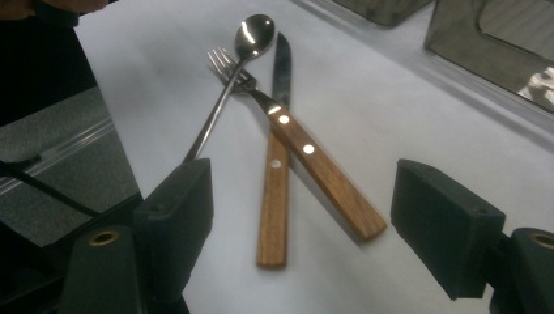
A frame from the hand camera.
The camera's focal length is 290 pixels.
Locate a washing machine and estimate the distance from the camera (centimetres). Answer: not in the image
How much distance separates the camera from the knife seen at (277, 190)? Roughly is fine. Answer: 17 cm
